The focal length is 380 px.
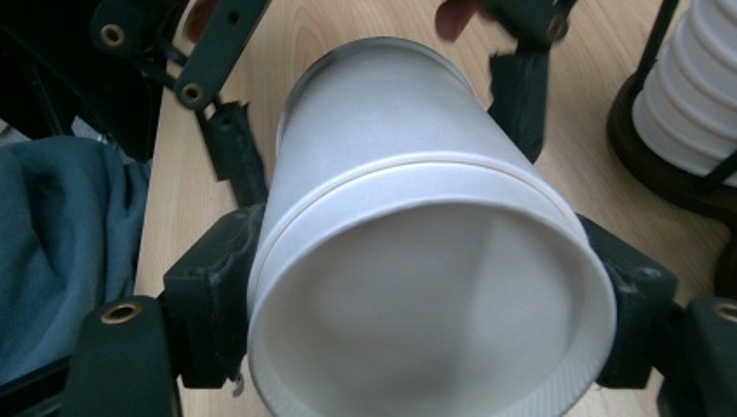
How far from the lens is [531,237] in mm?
62

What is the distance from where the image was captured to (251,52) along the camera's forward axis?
31.4 cm

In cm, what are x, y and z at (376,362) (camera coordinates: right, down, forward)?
(0.2, 3.0, 7.3)

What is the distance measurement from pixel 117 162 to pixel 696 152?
0.358 metres

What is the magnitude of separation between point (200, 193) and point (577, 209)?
22.7cm

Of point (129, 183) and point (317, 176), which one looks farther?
point (129, 183)

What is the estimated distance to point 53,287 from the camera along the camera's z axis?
200mm

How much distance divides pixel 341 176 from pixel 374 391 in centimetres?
4.5

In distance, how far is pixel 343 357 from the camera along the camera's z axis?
0.072 m

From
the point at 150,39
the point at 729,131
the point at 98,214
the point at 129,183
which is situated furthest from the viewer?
the point at 129,183

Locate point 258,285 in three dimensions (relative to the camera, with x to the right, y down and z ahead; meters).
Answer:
(-0.019, 0.013, 0.064)

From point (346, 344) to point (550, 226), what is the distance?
4.1cm

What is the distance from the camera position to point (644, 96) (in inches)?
7.49

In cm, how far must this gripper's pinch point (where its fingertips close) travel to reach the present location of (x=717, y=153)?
15.5

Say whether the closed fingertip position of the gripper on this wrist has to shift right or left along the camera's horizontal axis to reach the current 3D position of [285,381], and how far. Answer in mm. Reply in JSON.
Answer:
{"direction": "left", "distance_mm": 24}

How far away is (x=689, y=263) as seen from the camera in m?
0.174

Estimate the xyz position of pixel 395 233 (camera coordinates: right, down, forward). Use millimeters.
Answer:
(4, 4, 61)

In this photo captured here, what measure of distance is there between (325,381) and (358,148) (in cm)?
4.6

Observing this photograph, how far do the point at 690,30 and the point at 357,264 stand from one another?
18.4cm

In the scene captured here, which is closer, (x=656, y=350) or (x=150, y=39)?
(x=656, y=350)

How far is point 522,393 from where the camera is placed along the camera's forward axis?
0.076m

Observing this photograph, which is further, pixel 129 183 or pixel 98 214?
pixel 129 183

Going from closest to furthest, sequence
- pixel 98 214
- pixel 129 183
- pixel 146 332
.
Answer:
1. pixel 146 332
2. pixel 98 214
3. pixel 129 183

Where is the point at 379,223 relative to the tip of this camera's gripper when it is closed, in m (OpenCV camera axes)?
(-0.007, -0.004, -0.053)

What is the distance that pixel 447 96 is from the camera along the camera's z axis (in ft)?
0.282

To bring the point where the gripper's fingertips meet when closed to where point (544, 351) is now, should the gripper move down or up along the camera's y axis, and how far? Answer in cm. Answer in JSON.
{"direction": "down", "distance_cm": 2.1}

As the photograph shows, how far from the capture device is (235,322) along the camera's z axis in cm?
7.2
